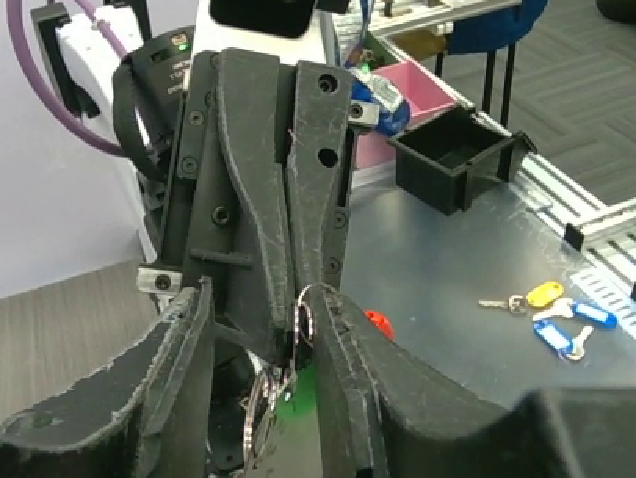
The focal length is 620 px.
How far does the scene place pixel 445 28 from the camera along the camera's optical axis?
1.318 m

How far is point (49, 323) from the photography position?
0.745m

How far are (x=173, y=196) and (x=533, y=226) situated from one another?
665 millimetres

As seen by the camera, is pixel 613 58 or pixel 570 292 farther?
pixel 613 58

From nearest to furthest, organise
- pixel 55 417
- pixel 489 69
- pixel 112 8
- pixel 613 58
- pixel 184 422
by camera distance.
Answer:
pixel 55 417, pixel 184 422, pixel 112 8, pixel 489 69, pixel 613 58

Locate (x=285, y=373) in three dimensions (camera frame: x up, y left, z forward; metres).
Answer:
(-0.033, 0.008, 0.153)

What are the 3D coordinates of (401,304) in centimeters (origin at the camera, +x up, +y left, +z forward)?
(-7.6, -9.7, 72.8)

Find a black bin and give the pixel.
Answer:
(455,162)

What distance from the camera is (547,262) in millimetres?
763

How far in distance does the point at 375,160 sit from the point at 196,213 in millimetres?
730

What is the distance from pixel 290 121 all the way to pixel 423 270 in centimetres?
56.9

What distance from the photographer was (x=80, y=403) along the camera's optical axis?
0.254 feet

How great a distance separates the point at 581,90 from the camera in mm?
2644

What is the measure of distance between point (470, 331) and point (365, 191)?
0.283 m

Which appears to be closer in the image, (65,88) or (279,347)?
(279,347)

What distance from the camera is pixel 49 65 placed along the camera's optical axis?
0.486 metres

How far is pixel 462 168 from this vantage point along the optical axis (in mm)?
788

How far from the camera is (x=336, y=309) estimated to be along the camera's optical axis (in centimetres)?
12.4
